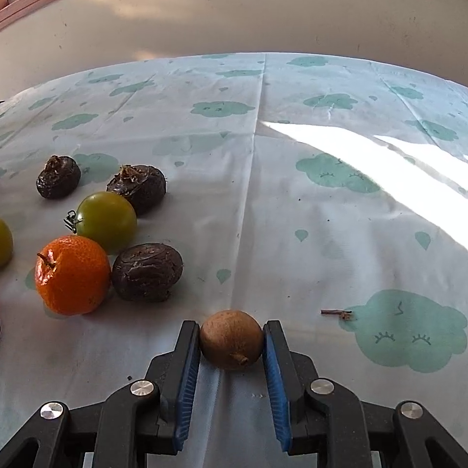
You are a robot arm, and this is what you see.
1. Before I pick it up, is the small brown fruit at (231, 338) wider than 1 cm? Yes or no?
Yes
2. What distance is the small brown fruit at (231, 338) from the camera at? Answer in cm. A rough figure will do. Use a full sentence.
Along the camera's viewing axis, the small brown fruit at (231, 338) is 11 cm out.
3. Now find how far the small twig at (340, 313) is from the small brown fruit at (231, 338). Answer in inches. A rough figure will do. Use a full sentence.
The small twig at (340, 313) lies at a distance from the small brown fruit at (231, 338) of about 2 in.
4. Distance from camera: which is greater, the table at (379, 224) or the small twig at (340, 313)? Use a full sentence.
Of the table at (379, 224) and the small twig at (340, 313), the one farther from the camera is the table.
